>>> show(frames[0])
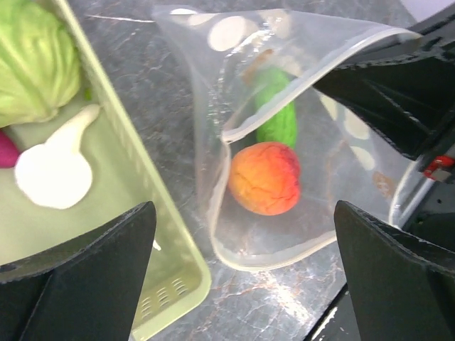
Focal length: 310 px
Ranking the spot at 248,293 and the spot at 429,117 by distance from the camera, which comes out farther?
the spot at 248,293
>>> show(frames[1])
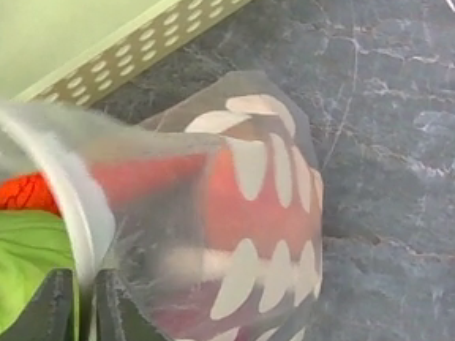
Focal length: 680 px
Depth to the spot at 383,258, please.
0.39 m
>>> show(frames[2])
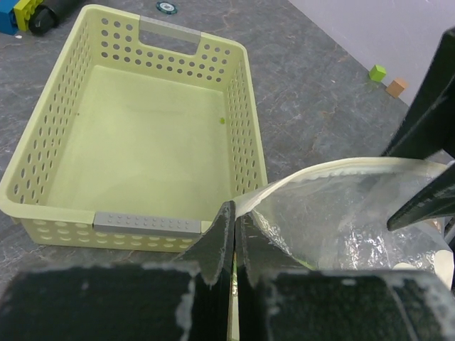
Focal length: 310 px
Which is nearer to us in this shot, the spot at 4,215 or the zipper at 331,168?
the zipper at 331,168
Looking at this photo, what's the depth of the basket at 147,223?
0.23 m
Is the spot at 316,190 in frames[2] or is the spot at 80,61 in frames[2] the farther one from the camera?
the spot at 80,61 in frames[2]
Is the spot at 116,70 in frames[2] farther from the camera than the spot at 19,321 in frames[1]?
yes
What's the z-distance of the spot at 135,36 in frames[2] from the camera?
0.40 m
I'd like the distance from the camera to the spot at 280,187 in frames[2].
0.16 m
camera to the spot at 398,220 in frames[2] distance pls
0.20 m
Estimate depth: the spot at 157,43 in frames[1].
0.37 m
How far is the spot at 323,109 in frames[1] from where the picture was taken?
0.41 m
